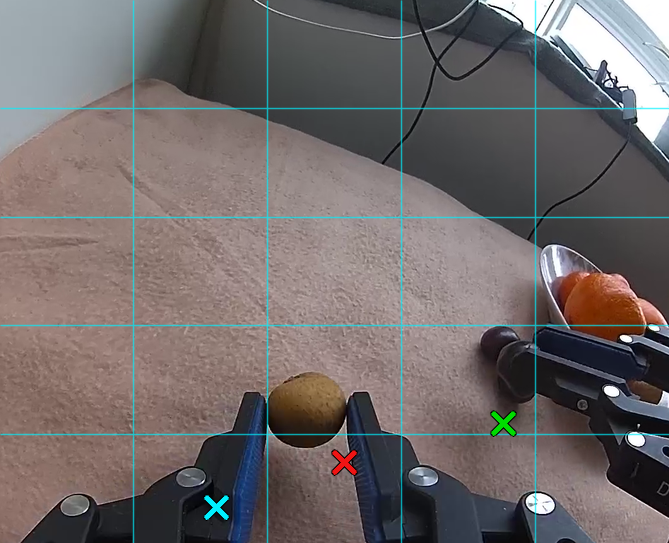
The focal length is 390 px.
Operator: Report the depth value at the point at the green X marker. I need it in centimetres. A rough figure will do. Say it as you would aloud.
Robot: eighteen centimetres
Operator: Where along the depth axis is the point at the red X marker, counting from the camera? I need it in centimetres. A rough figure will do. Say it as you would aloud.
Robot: thirteen centimetres
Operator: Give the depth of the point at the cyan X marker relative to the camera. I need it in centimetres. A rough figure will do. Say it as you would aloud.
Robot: seven centimetres
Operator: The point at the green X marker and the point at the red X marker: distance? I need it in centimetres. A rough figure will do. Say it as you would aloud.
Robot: ten centimetres
